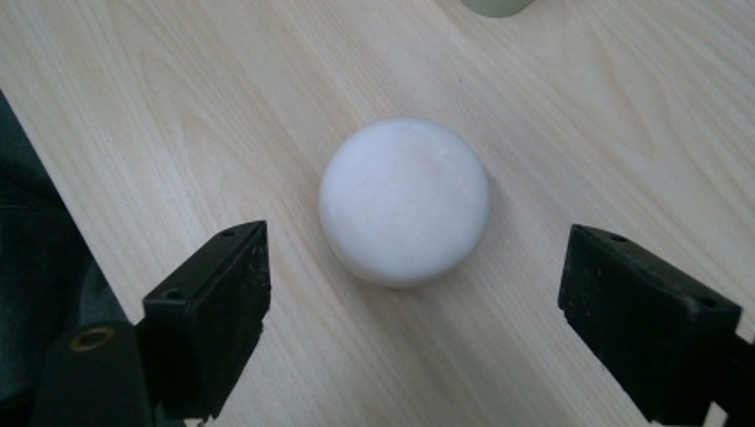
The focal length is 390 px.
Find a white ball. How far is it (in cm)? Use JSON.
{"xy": [405, 193], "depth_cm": 13.9}
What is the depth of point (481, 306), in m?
0.167
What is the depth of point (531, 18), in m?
0.189
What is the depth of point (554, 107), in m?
0.181
